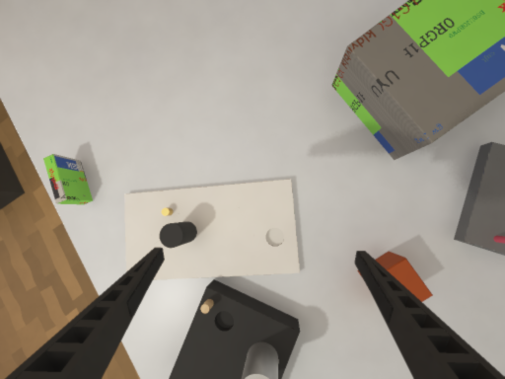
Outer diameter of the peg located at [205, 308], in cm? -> 0.8
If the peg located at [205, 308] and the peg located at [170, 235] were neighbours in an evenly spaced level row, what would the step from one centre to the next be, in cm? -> 7.6
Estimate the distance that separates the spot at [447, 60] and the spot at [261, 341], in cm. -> 29.4
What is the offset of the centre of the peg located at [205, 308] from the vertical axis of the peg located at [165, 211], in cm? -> 10.5
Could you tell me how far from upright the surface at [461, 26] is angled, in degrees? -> 90
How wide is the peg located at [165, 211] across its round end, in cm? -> 0.9
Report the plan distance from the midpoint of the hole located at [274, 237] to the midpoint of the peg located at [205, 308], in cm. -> 9.1
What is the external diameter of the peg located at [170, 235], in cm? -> 2.3
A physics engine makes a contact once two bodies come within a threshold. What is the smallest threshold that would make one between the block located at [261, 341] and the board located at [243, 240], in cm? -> 0.4
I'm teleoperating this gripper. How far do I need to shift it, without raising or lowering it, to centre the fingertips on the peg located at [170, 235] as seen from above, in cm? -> 9.3
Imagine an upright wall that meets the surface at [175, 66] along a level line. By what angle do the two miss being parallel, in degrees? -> 90
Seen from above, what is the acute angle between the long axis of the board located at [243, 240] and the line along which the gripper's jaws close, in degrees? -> 5
